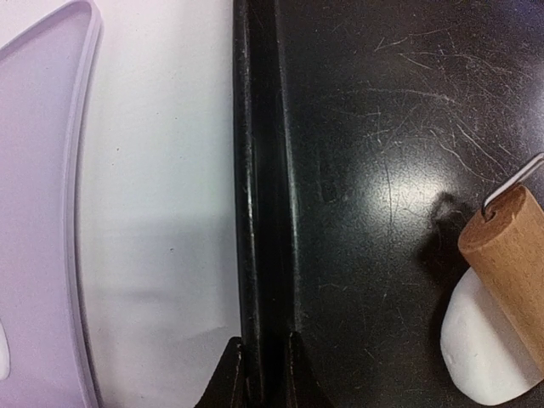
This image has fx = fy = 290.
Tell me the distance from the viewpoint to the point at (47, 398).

11.9 centimeters

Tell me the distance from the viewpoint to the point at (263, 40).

9.9 centimeters

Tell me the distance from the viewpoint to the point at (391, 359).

9.0 centimeters

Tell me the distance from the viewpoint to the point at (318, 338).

9.6 centimeters

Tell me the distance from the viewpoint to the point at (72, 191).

12.7 centimeters

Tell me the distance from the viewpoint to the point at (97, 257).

12.3 centimeters

